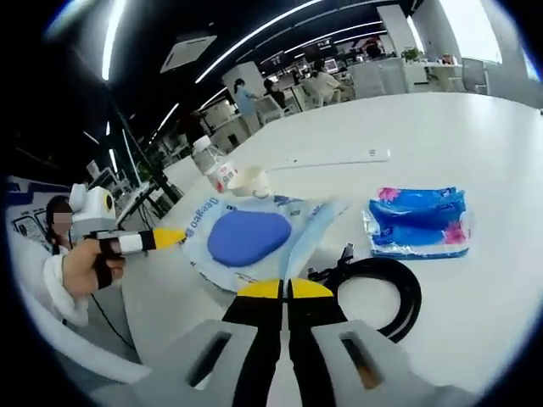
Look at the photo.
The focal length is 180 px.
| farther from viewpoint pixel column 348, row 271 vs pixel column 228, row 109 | pixel column 228, row 109 |
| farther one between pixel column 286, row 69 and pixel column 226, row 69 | pixel column 226, row 69 |
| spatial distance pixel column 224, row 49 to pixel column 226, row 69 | 1.06 meters |
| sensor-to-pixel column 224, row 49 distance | 3.08 meters |
